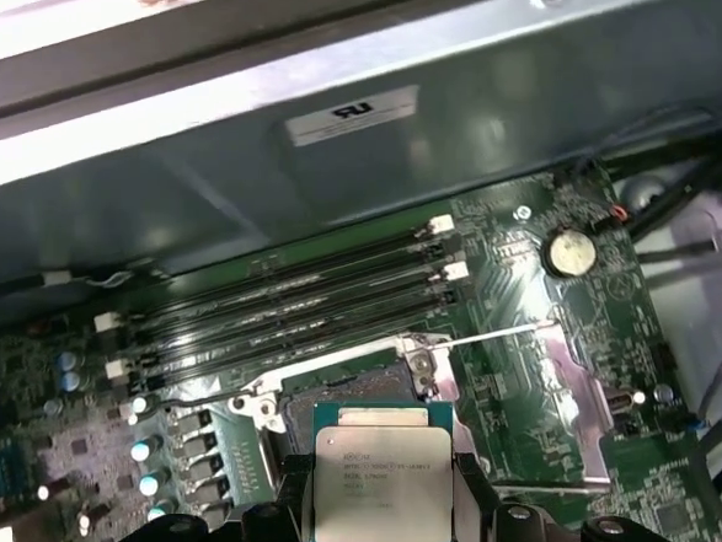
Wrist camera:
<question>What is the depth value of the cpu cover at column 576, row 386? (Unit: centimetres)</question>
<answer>16.7 centimetres</answer>
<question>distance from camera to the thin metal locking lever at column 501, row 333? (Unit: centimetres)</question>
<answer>21.7 centimetres</answer>
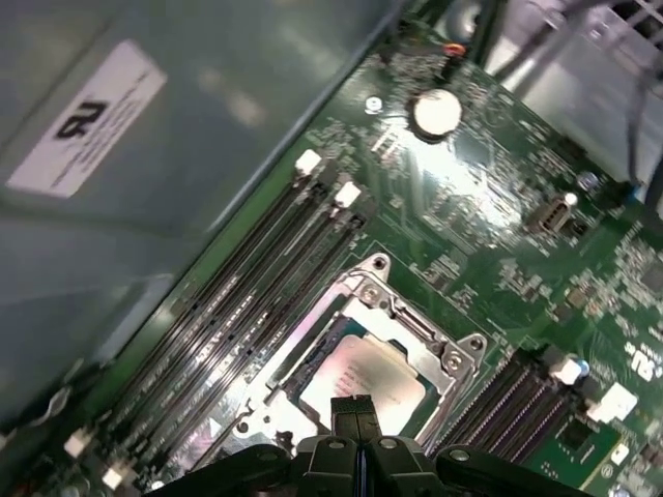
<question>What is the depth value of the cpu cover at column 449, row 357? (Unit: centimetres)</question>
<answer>17.4 centimetres</answer>
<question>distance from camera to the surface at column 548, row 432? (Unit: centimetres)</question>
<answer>17.5 centimetres</answer>
